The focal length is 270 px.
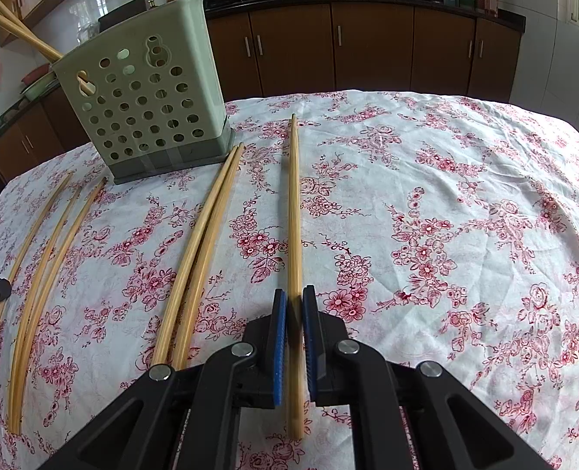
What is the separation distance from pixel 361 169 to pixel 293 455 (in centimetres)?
18.9

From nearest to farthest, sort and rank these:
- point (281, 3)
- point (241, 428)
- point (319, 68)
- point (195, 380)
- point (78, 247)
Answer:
point (195, 380) → point (241, 428) → point (78, 247) → point (281, 3) → point (319, 68)

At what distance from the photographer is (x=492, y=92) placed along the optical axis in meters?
1.09

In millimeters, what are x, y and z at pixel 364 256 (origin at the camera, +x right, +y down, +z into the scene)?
(41, 12, 144)

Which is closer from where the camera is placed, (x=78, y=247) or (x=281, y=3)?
(x=78, y=247)

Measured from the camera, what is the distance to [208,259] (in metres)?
0.15

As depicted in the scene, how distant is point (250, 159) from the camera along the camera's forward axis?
21.7cm

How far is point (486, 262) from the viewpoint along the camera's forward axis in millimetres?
128

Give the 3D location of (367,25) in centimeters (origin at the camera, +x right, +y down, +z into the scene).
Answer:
(36.2, -98.3, 93.2)

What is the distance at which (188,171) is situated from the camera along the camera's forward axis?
0.721ft

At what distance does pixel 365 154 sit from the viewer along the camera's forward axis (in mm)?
207

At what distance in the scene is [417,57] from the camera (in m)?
1.03

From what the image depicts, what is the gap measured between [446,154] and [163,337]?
252mm

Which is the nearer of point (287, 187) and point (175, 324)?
point (175, 324)

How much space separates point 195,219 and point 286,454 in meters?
0.15

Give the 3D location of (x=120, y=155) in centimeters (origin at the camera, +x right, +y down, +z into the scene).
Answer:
(-15.8, -7.3, 20.6)

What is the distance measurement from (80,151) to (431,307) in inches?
18.89

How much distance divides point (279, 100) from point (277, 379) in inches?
11.78

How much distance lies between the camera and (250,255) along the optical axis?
15.4 cm

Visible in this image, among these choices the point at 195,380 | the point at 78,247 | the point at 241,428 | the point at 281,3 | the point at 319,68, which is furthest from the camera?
the point at 319,68

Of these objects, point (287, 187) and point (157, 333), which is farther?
point (287, 187)

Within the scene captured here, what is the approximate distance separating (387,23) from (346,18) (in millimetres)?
203

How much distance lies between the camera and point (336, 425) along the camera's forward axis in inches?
3.59
